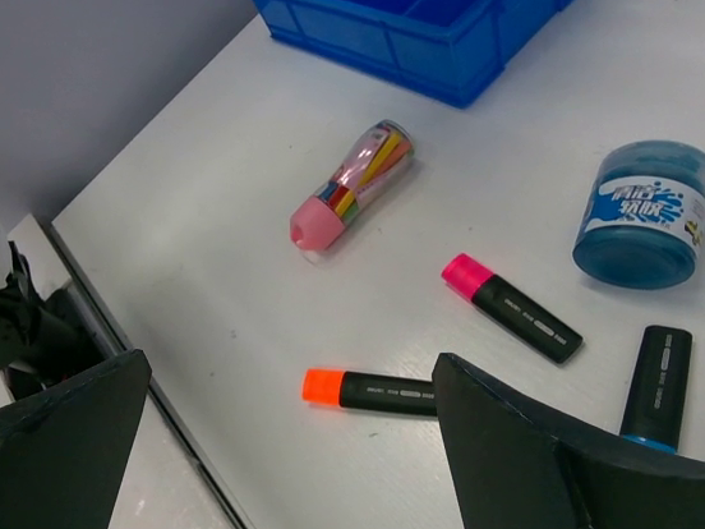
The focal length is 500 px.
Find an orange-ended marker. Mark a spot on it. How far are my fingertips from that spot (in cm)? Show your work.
Where the fingertips would meet: at (287, 363), depth ≈ 14.9 cm
Orange-ended marker: at (335, 389), depth ≈ 36.8 cm
Forward = object depth - fingertip depth = 36.8 - 14.9 = 21.9 cm
Right of the fingertips ≈ 2.6 cm
Down from the fingertips ≈ 4.7 cm
Total distance = √(forward² + right² + down²) = √(21.9² + 2.6² + 4.7²) = 22.5 cm
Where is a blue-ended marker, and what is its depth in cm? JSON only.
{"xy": [651, 421], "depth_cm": 27.5}
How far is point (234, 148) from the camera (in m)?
0.588
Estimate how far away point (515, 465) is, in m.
0.091
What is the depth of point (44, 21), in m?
0.609
